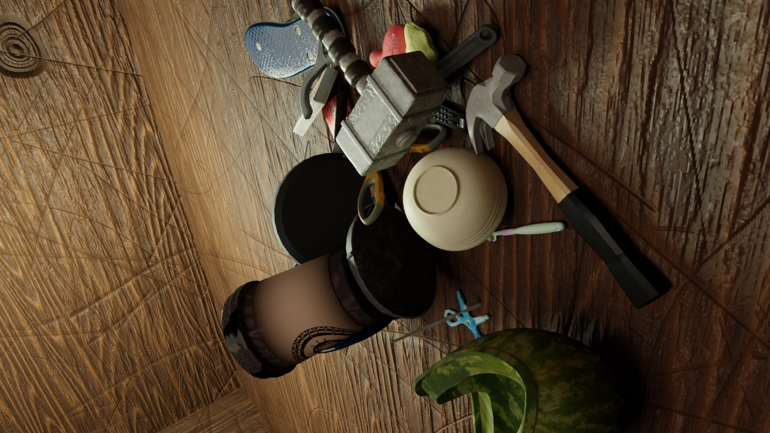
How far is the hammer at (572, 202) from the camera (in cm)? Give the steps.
Opposite edges: (491, 74), (641, 308)
Real span across the view: about 33.4 cm
Span in the image = sqrt((641 - 491)^2 + (308 - 74)^2) = 278 px
Focal length: about 550 px
Distance = focal length * real span / span in the image = 550 * 33.4 / 278 = 66.1 cm
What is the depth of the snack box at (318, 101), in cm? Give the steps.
Opposite edges: (331, 67), (300, 136)
Real span across the view: about 14.9 cm
Span in the image = sqrt((331 - 300)^2 + (136 - 67)^2) = 76 px
Distance = focal length * real span / span in the image = 550 * 14.9 / 76 = 107.8 cm
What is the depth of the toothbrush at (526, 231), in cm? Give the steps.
Opposite edges: (490, 236), (565, 224)
Real span across the view: about 10.4 cm
Span in the image = sqrt((565 - 490)^2 + (236 - 224)^2) = 76 px
Distance = focal length * real span / span in the image = 550 * 10.4 / 76 = 75.3 cm
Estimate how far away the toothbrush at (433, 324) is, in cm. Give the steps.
Opposite edges: (392, 341), (480, 302)
Real span across the view: about 15.5 cm
Span in the image = sqrt((480 - 392)^2 + (341 - 302)^2) = 96 px
Distance = focal length * real span / span in the image = 550 * 15.5 / 96 = 88.8 cm
